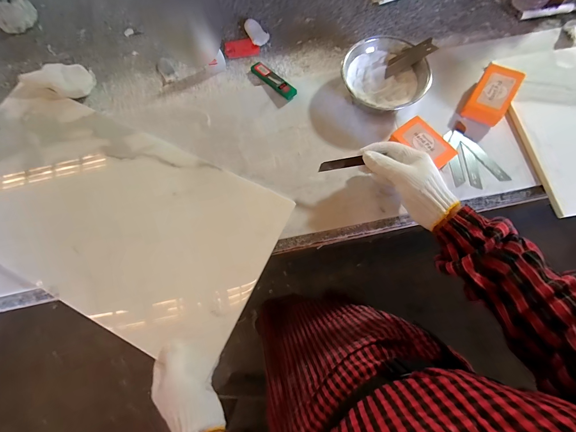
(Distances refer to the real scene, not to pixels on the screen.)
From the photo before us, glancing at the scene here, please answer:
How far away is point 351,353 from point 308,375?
9.3 cm

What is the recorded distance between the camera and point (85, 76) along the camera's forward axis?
0.527m

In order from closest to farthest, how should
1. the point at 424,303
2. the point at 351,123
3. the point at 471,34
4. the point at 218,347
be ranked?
the point at 218,347
the point at 351,123
the point at 471,34
the point at 424,303

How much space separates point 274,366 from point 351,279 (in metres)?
0.739

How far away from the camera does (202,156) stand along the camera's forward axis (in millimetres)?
476

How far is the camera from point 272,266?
1.257m

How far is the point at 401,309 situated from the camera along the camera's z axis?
1.192 m

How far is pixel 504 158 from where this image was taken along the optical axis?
461 mm

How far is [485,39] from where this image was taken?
1.744ft

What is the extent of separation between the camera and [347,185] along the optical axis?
17.74 inches

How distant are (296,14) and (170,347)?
679 millimetres

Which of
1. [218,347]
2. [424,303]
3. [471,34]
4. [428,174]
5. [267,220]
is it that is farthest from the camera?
[424,303]

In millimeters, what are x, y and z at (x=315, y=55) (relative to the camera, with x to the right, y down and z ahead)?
(56, -326, 542)

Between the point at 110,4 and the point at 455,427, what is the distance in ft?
3.034

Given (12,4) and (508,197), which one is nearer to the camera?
(508,197)

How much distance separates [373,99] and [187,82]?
364 millimetres

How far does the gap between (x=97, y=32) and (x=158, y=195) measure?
0.437 m

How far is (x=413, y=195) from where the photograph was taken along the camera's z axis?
347mm

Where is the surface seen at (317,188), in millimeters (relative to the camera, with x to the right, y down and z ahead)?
(50, -46, 452)

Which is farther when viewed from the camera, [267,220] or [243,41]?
[243,41]

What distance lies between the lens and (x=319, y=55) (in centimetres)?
54.2

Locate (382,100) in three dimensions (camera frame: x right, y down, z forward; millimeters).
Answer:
(170, -208, 477)

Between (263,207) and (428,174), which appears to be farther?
(263,207)
